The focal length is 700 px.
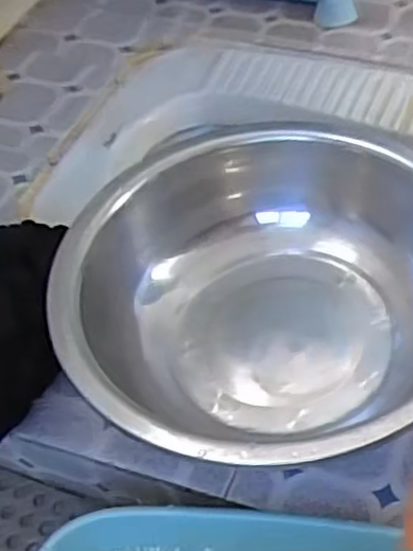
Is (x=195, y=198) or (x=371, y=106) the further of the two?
(x=371, y=106)

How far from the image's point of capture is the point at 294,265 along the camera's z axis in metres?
0.650

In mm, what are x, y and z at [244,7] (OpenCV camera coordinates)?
(55, -348, 970)

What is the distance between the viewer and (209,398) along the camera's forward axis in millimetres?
568

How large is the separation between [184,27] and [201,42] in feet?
0.133

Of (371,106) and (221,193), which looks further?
(371,106)

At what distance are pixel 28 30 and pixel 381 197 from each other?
0.595 meters

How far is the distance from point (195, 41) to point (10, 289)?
486mm

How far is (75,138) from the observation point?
85.1 centimetres

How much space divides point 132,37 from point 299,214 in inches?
17.58

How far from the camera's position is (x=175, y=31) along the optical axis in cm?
94.9

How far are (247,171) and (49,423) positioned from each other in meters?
0.273

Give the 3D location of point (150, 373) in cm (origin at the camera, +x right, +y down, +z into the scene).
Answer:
(-3.9, 7.3, 52.4)

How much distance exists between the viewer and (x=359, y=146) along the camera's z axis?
60.6 cm

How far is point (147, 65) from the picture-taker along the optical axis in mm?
931

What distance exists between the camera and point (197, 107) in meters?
0.866

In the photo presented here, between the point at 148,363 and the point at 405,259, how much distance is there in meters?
0.235

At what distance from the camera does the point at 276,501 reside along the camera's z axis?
50.1cm

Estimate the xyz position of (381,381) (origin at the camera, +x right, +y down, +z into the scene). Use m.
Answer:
(0.141, 0.086, 0.547)

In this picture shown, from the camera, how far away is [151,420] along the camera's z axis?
46.0 centimetres
